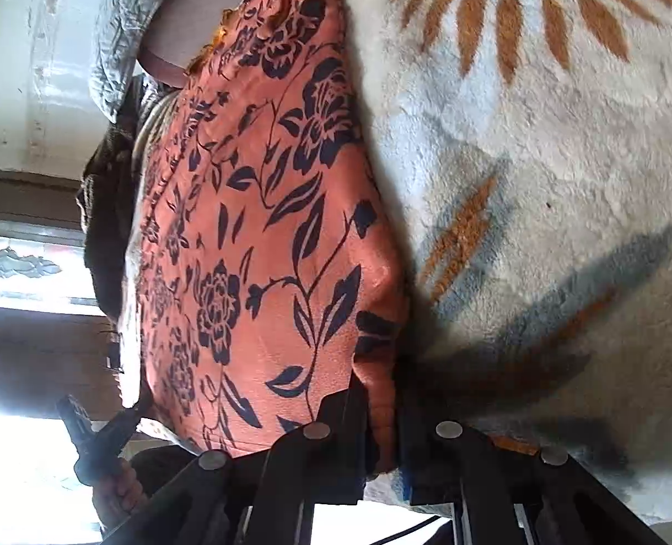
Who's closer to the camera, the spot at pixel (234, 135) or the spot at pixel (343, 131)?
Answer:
spot at pixel (343, 131)
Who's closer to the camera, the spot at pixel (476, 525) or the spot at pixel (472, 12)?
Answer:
spot at pixel (476, 525)
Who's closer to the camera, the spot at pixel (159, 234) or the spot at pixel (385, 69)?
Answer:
spot at pixel (385, 69)
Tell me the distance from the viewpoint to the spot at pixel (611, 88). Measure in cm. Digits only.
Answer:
5.7
